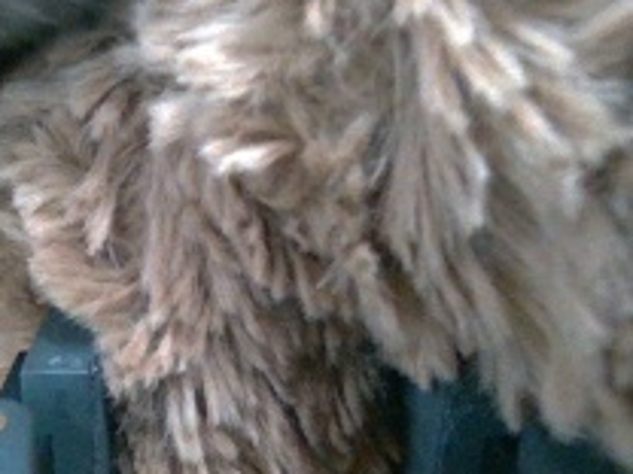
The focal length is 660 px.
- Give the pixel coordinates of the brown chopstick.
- I can't answer that: there isn't a brown chopstick in the photo.
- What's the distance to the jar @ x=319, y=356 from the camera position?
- I can't see the jar here.
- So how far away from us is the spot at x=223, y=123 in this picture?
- Somewhere near 6.8 centimeters.
